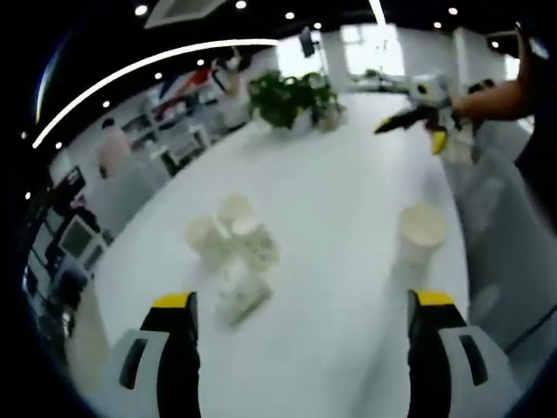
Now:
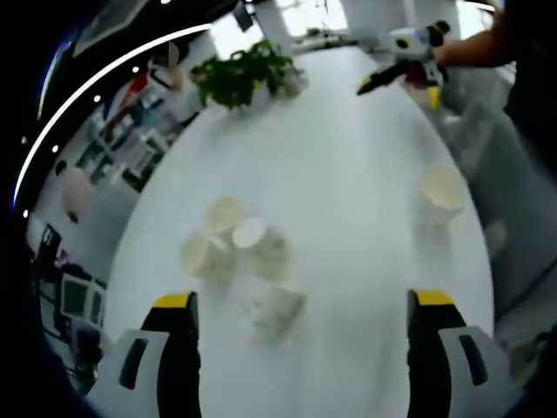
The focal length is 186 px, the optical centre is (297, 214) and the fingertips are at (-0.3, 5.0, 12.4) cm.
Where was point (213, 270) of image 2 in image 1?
[208, 247]
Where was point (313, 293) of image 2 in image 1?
[281, 292]
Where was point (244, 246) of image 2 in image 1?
[237, 234]
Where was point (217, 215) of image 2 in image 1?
[227, 205]
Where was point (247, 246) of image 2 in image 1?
[239, 234]
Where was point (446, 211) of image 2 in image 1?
[417, 247]
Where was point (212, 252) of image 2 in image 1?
[212, 232]
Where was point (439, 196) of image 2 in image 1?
[416, 233]
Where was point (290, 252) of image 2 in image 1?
[277, 253]
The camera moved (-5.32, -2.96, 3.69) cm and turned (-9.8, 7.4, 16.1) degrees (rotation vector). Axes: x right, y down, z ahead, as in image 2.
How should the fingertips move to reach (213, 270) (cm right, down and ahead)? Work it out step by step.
Match in image 1: (208, 247)
Lens distortion: noticeable, but triangulation still works here
Corrected for the turn = (208, 247) rotated by (9.8, -7.4, -16.1) degrees = (189, 244)
Disparity in y = 244 - 270 = -26 px
Pixels from centre = 244 - 214 = 30 px
Depth = (focal length * move down - pixels from centre * move ahead) / disparity = (186 * (-2.96) - 30 * 3.69) / (-26) = (-550.56 - 110.7) / (-26) = -661.26 / (-26) = 25.4 cm
Right of the camera ~ -12.7 cm
Down from the camera ~ 8.6 cm
Offset = (right, down, depth) - fingertips = (-12.7, 8.6, 25.4) - (-0.3, 5.0, 12.4) = (-12.4, 3.6, 13.0) cm
If I closed now, would that point be between the fingertips? no
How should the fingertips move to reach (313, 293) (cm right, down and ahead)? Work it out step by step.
Match in image 1: (281, 292)
Lens distortion: small
Corrected for the turn = (281, 292) rotated by (9.8, -7.4, -16.1) degrees = (275, 262)
Disparity in x = 275 - 313 = -38 px
Pixels from centre = 275 - 297 = -22 px
Depth = (focal length * move right - pixels from centre * move ahead) / disparity = (186 * (-5.32) - (-22) * 3.69) / (-38) = (-989.52 - (-81.18)) / (-38) = -908.34 / (-38) = 23.9 cm
Right of the camera ~ 2.3 cm
Down from the camera ~ 11.0 cm
Offset = (right, down, depth) - fingertips = (2.3, 11.0, 23.9) - (-0.3, 5.0, 12.4) = (2.6, 6.0, 11.5) cm
If I closed now, would that point be between the fingertips? no
